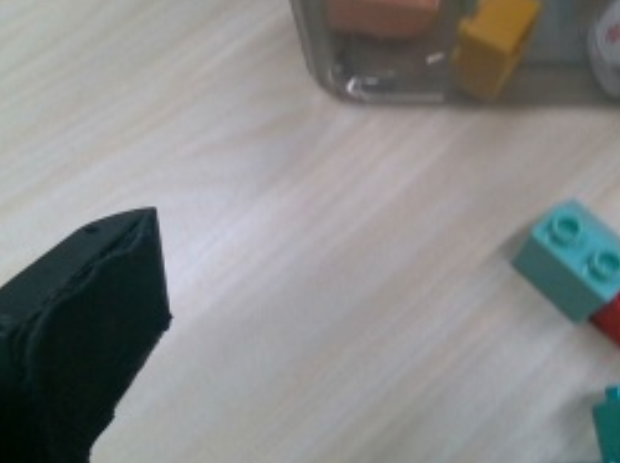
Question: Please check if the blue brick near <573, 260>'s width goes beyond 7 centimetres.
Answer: No.

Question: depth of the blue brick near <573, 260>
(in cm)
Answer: Approximately 17.3 centimetres.

